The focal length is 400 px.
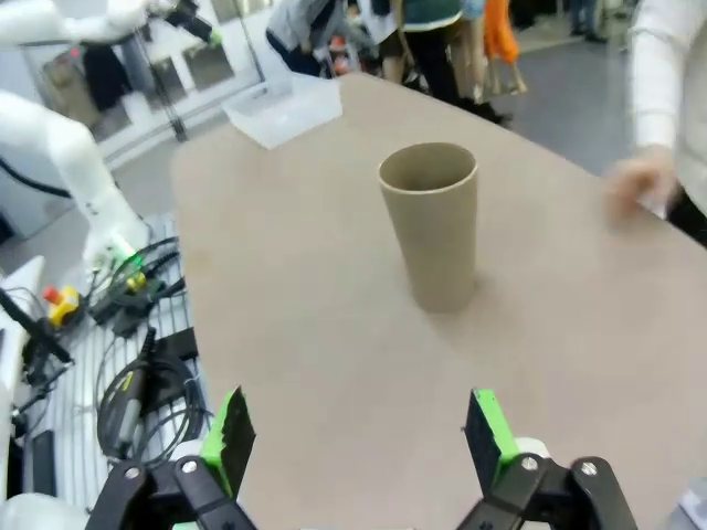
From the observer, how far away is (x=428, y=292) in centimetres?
38.9

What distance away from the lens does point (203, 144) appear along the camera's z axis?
943 millimetres

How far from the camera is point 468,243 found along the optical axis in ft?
1.15

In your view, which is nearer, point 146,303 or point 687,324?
point 687,324

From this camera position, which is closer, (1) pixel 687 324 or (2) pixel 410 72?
(1) pixel 687 324

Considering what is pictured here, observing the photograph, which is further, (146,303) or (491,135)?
(146,303)

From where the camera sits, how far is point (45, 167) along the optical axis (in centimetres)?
289.7

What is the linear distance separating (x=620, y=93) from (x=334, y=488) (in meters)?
3.54

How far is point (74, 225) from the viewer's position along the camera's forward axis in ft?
9.54

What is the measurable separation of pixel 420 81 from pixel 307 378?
307.0cm

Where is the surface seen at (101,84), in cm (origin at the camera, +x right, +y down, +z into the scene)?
(-237.3, -181.1, 289.0)

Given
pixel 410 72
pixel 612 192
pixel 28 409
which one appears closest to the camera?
pixel 612 192

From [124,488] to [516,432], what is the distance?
305 mm

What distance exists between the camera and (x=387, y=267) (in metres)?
0.47

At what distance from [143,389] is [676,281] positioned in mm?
759

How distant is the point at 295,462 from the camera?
32.8cm

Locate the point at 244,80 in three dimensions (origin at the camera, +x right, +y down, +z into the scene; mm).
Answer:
(-1129, -2031, 3650)

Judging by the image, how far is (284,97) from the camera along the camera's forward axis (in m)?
1.00

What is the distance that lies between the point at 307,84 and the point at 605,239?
2.565 ft

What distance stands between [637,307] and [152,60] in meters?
4.07

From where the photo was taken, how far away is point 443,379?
1.163 feet

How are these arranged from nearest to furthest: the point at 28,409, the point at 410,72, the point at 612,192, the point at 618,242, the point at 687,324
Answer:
1. the point at 687,324
2. the point at 618,242
3. the point at 612,192
4. the point at 28,409
5. the point at 410,72

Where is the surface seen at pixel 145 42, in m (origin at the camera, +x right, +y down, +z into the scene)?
(-1.950, -2.193, 2.898)
